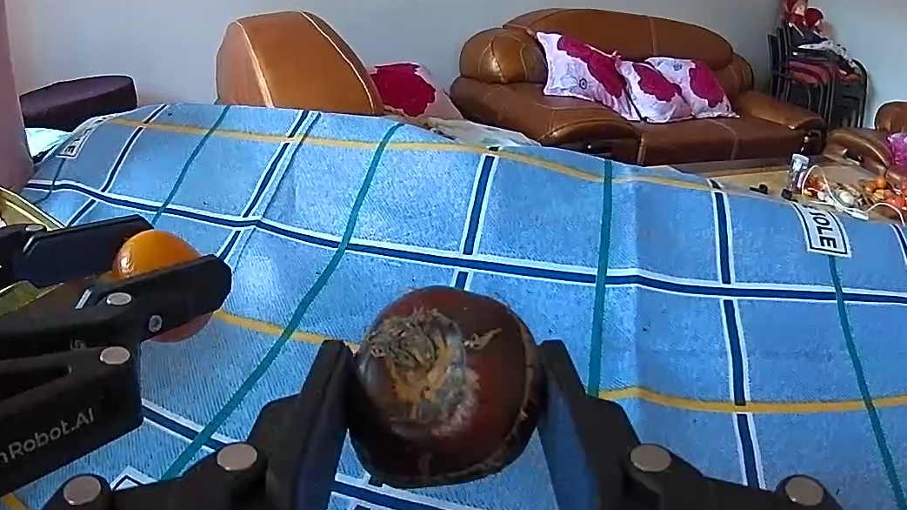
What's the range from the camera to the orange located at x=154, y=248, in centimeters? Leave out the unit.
16.3
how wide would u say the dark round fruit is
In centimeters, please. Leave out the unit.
3.9
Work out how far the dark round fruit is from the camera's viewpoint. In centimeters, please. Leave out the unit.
9.9
